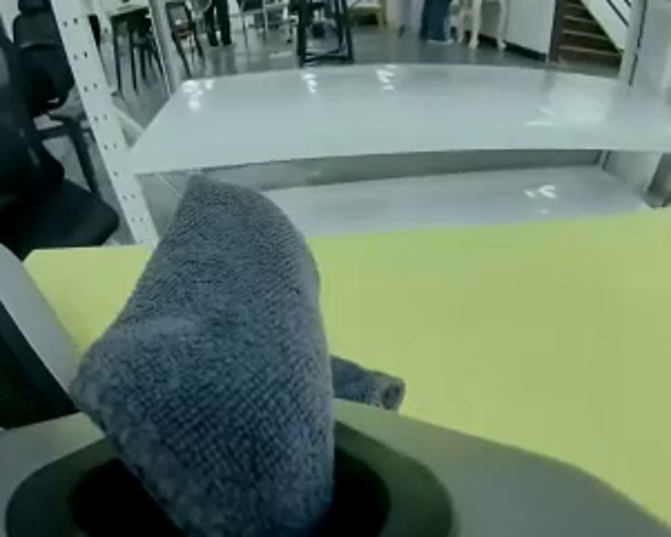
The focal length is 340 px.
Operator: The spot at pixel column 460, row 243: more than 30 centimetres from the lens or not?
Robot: No.
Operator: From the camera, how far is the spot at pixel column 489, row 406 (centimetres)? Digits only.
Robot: 15.3
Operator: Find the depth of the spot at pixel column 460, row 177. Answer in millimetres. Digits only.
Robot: 1412
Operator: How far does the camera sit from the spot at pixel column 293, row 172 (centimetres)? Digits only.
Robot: 141.8
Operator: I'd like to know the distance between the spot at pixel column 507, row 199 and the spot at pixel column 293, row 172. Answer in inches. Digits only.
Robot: 34.6
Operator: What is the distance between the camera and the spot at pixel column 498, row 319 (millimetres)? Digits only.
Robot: 185
